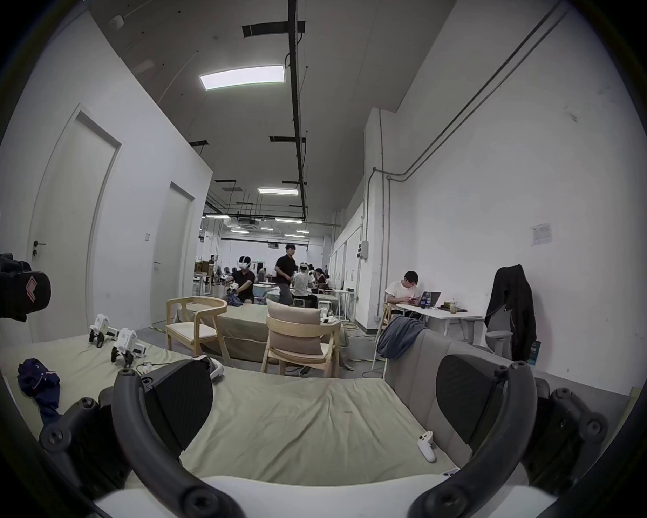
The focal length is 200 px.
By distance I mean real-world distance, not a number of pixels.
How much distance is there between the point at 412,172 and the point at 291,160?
4.933 m

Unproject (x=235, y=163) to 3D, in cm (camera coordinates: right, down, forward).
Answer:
(-350.9, -383.8, 691.7)

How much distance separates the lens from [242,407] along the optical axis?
61.4 cm

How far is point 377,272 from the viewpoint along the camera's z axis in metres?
3.720

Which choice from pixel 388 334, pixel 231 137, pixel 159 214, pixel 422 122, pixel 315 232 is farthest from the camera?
pixel 315 232

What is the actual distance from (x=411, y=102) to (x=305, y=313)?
4.700m

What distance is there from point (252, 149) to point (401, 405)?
24.980 feet

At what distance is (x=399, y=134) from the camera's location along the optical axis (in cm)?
402.1

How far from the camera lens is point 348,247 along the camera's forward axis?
6222mm

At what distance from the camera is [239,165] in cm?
708.1

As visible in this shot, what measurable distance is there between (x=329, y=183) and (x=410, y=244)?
19.401 feet

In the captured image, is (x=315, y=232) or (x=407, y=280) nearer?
(x=407, y=280)

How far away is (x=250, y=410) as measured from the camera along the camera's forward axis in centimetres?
60.0

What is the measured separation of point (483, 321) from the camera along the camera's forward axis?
1433mm

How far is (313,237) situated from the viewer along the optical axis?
8.050 m

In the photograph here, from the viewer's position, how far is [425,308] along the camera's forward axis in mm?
2156

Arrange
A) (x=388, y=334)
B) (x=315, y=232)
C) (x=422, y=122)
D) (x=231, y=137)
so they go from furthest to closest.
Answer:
(x=315, y=232) > (x=231, y=137) > (x=422, y=122) > (x=388, y=334)

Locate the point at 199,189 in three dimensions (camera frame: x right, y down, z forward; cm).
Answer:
(-247.2, -139.7, 335.4)

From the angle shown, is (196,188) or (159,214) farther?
(196,188)

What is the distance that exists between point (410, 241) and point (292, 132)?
4708 mm

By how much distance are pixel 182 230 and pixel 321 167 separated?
18.609 ft

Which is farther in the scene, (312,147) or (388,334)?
(312,147)

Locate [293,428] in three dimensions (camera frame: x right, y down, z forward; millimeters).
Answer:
(-109, 604, 541)
